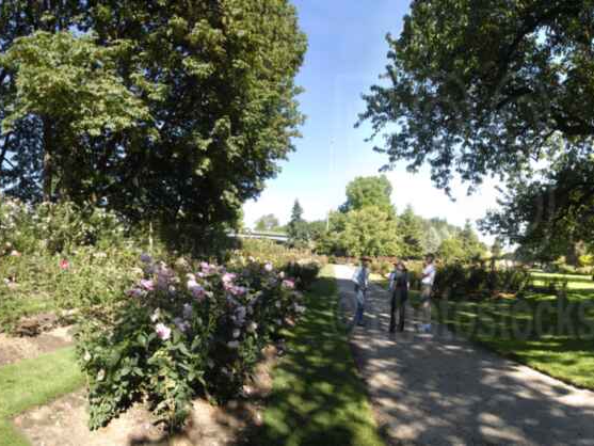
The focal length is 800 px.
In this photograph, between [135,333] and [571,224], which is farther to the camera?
[571,224]

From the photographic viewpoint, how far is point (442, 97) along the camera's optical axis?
14.5 metres

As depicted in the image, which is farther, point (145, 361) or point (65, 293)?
point (65, 293)

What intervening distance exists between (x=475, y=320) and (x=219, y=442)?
33.6ft

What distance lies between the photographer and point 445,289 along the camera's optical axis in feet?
77.2

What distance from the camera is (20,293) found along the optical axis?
35.9ft

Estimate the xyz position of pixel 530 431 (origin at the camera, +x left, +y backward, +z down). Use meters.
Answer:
(-2.41, -8.07, 2.19)

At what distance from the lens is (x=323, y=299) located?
21347mm

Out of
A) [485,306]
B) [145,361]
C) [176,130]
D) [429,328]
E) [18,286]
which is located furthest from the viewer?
[176,130]

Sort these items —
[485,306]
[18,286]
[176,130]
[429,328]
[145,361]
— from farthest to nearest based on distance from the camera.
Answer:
[176,130] → [485,306] → [429,328] → [18,286] → [145,361]

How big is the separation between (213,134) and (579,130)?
1315 cm

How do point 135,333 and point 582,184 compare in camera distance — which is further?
point 582,184

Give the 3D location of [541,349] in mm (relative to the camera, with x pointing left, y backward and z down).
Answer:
(-3934, -12549, 2075)

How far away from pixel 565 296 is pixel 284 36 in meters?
14.6

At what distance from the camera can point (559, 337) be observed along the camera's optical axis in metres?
13.8

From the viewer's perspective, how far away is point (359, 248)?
61.5 metres

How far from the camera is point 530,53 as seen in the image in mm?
13774

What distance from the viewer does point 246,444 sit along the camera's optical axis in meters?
7.55

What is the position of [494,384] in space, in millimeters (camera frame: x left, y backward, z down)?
(-2519, -10059, 2085)

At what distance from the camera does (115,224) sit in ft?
73.1

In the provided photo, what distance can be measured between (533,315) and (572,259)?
761 inches

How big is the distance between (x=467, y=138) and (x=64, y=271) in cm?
734

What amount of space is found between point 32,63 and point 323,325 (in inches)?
473
